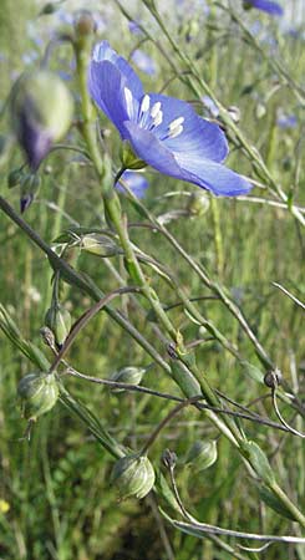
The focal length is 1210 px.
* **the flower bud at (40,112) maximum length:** 1.0cm
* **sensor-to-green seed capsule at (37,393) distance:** 15.1cm
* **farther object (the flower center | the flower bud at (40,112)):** The flower center
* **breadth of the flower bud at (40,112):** 0.6cm
